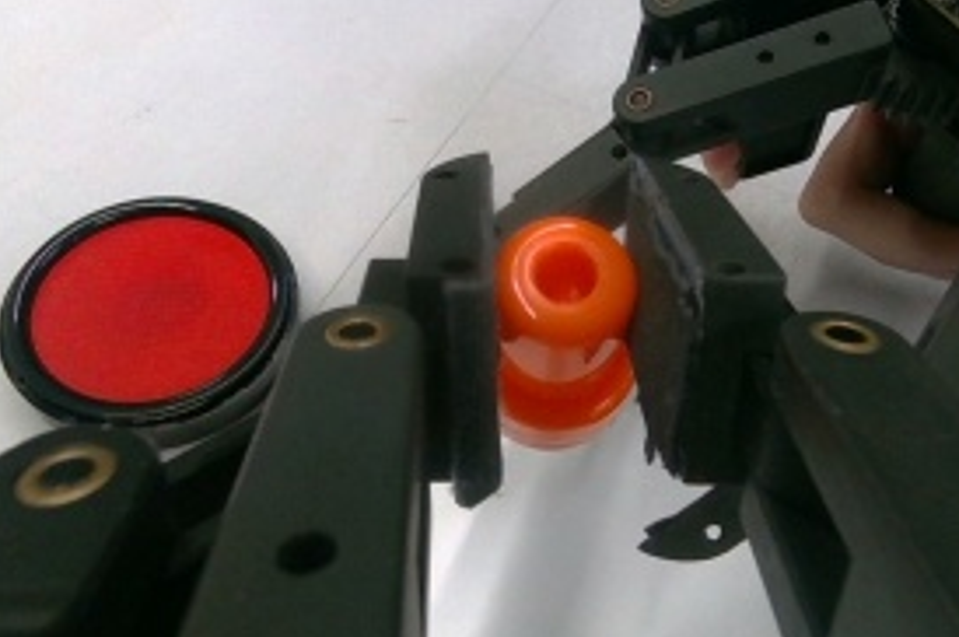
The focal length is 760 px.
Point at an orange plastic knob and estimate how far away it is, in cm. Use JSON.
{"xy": [565, 274], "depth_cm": 10.5}
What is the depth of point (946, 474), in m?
0.059
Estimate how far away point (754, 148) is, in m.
0.164
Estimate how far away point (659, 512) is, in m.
0.186
